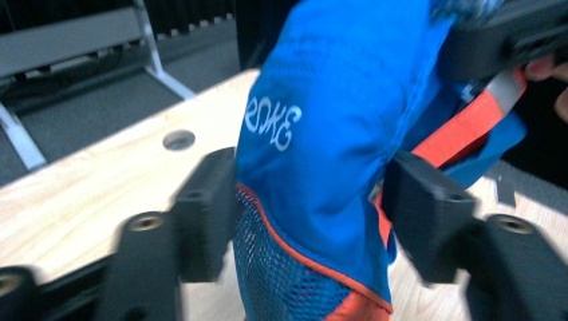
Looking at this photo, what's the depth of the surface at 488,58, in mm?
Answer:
92 mm
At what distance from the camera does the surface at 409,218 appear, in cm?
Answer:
9 cm
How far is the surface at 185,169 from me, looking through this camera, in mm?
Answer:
412 mm
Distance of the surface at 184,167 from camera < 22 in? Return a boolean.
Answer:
true
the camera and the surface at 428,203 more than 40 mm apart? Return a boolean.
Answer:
true
